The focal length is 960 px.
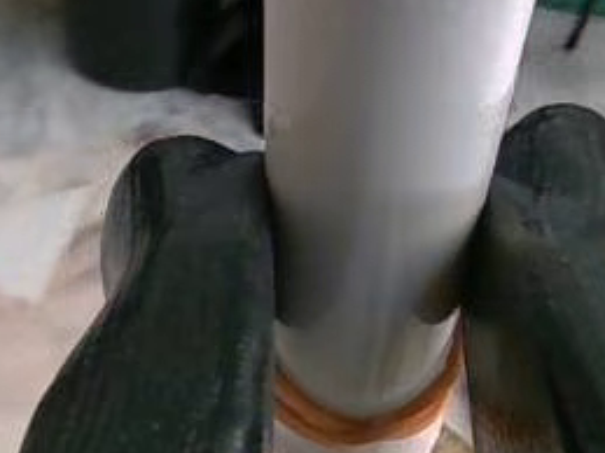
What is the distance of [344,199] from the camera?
82 millimetres

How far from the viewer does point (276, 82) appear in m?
0.080

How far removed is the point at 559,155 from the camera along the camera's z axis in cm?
9.2

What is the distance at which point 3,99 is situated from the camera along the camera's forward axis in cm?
132.3

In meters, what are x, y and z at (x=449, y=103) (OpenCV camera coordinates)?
(0.012, -0.010, 0.074)

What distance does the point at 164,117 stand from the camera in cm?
133.9

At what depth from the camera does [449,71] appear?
72mm

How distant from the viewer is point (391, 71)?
0.234ft

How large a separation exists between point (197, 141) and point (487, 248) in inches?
1.19

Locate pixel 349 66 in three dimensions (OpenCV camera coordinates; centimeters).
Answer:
(0.4, -1.2, 7.2)

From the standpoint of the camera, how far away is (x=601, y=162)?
0.301 feet

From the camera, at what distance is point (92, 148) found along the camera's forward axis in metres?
1.273

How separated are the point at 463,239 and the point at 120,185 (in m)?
0.033

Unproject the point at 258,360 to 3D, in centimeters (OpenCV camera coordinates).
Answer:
(-0.3, 0.9, 6.8)
